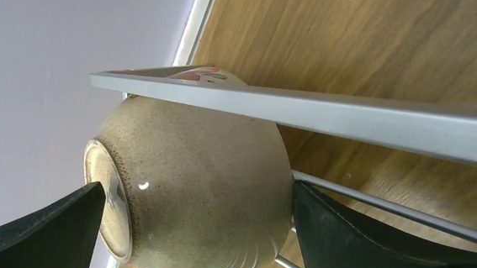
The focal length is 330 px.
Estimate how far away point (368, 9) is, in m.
0.150
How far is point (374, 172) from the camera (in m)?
0.160
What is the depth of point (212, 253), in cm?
13.5
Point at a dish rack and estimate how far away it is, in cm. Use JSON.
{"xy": [435, 130], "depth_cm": 5.1}
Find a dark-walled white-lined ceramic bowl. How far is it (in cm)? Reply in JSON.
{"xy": [197, 181], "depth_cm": 12.8}
